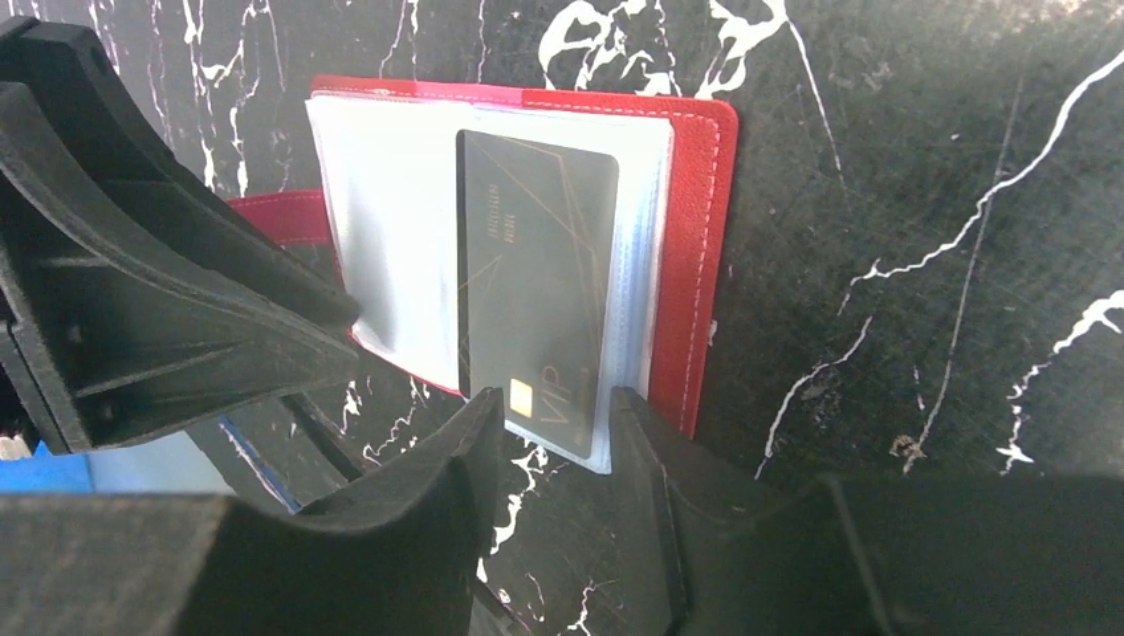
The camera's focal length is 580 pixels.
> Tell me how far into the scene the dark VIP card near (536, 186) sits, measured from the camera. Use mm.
It's about 153 mm away.
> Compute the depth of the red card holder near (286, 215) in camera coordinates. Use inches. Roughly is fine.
Roughly 9 in from the viewpoint.
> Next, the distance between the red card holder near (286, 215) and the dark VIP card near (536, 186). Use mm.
Best guess: 126 mm.
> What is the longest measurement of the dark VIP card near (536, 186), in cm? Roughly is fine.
8 cm.
